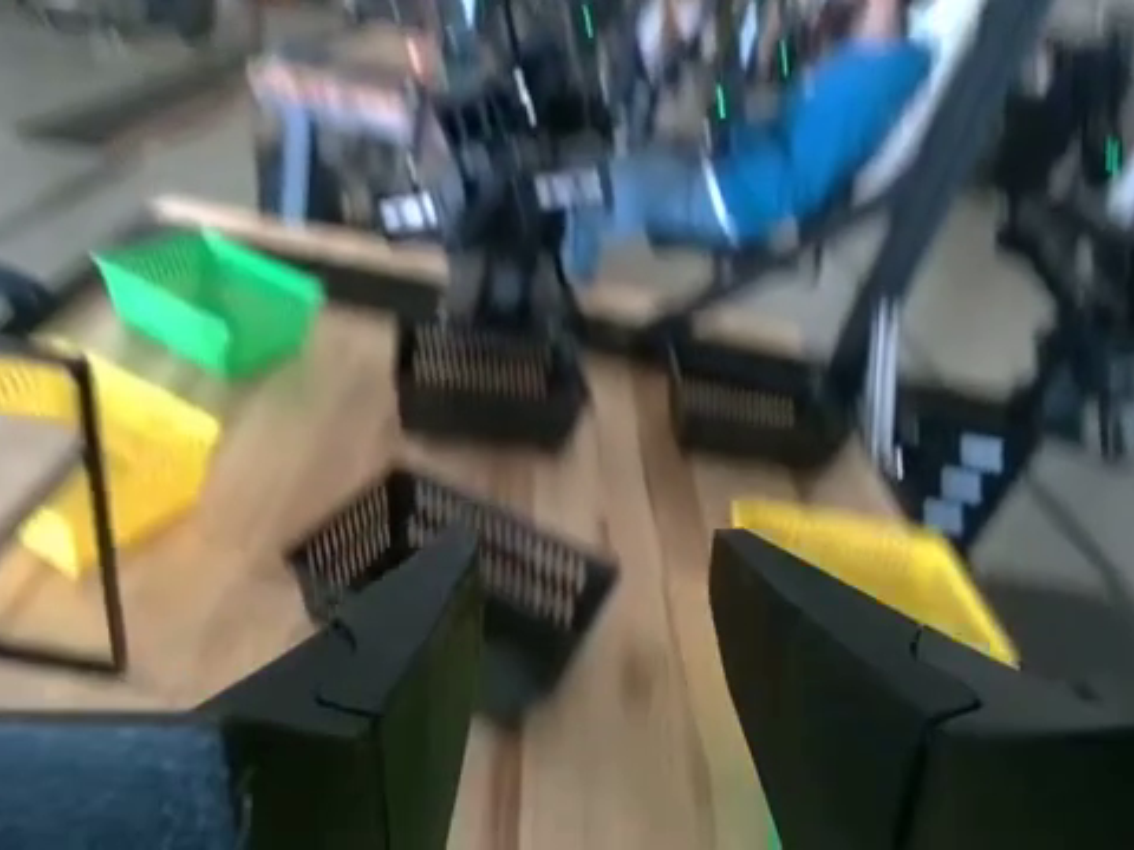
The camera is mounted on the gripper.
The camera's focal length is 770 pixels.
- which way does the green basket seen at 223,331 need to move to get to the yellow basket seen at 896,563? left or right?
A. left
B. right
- B. right
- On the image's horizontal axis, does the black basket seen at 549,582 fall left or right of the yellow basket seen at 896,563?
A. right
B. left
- B. left
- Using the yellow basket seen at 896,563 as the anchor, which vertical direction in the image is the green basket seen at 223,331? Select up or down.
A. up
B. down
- A. up
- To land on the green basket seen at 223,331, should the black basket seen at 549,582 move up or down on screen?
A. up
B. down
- A. up
